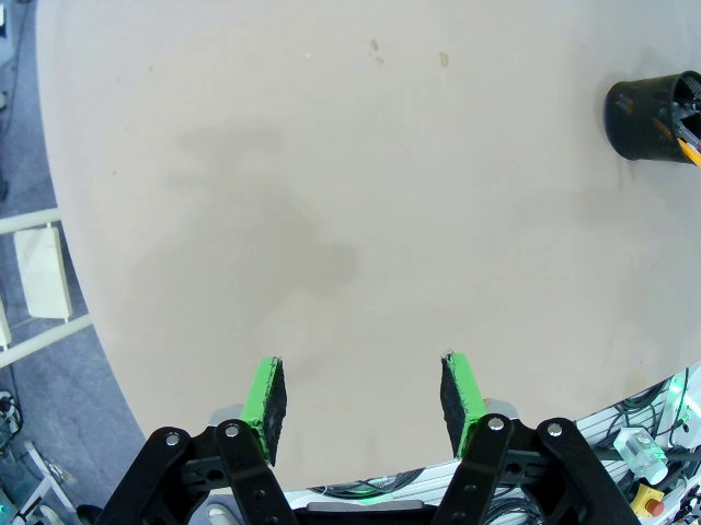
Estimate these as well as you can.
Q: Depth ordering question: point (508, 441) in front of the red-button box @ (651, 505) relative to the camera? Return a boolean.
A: true
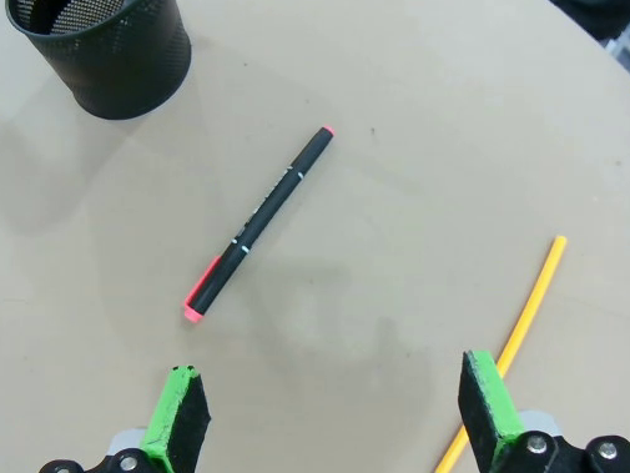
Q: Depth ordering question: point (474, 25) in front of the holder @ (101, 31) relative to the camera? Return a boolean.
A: false
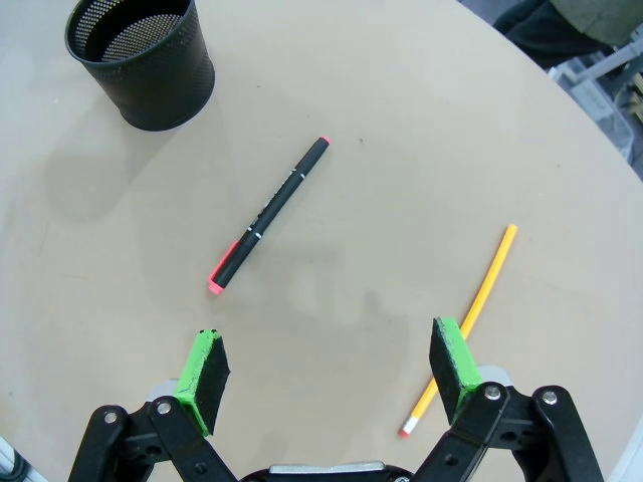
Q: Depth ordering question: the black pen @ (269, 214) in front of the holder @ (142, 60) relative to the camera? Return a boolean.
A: false
